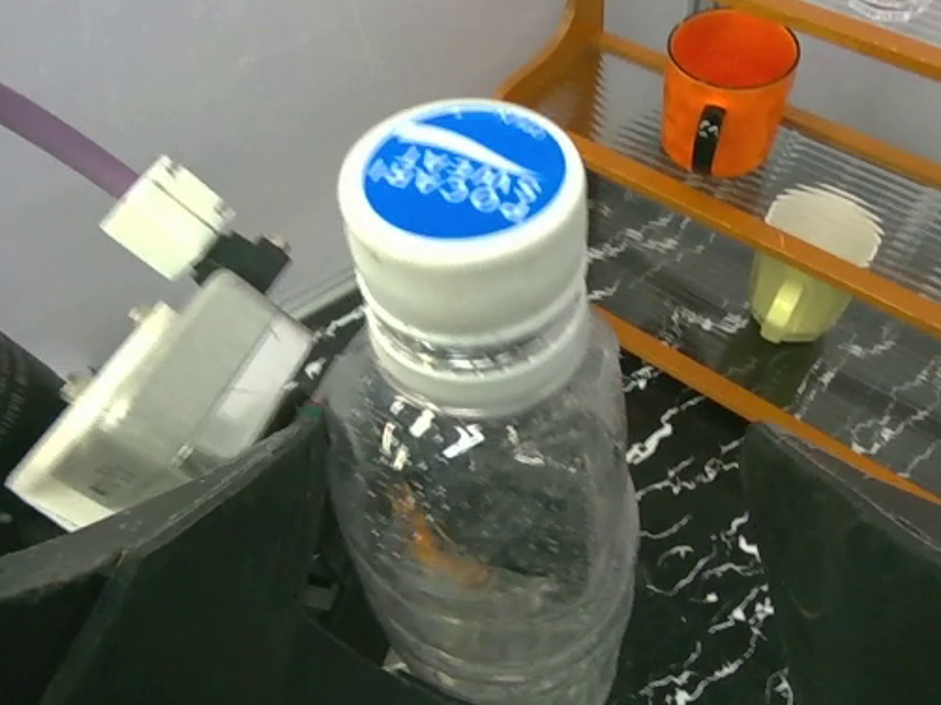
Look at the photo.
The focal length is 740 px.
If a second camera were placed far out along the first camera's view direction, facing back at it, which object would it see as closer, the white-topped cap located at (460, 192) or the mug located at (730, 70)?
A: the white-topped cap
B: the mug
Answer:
B
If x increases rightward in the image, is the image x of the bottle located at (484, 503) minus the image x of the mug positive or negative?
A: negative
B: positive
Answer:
A
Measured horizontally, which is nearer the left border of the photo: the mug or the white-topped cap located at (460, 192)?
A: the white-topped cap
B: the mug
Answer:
A
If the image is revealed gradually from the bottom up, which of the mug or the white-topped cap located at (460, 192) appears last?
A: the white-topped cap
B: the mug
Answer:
B
